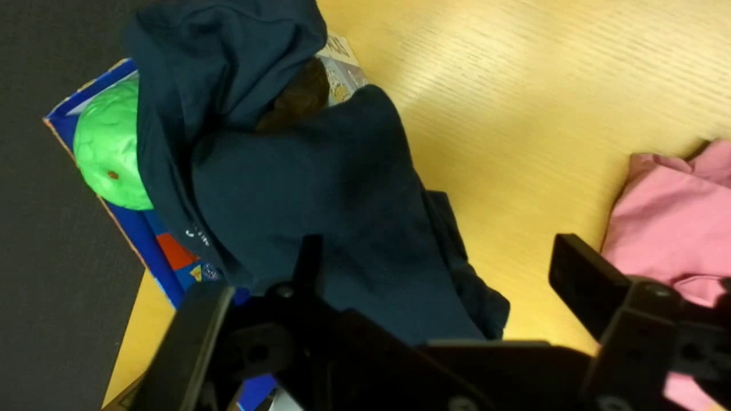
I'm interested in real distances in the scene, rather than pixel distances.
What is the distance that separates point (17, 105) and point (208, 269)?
1549 millimetres

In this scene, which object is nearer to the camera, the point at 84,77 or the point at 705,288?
the point at 705,288

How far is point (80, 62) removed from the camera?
1.308 metres

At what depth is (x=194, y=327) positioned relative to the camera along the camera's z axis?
96 millimetres

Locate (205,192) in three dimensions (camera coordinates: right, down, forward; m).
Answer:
(-0.067, -0.006, 0.177)

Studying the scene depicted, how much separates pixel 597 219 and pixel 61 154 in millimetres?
1605

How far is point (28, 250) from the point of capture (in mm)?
1535

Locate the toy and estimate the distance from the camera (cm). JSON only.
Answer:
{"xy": [112, 145], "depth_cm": 23.4}

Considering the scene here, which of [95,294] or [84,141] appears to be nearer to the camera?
[84,141]

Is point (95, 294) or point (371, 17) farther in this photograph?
point (95, 294)

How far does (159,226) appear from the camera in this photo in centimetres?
28.8

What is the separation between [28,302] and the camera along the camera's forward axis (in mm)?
1593

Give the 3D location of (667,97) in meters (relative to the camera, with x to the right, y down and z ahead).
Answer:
(0.284, -0.102, 0.394)

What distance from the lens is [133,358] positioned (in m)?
0.589

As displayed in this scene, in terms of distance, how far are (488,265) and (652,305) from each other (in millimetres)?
367

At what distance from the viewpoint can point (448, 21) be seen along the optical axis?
41.7cm

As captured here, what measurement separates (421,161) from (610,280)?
337 mm

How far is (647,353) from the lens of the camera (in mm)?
81
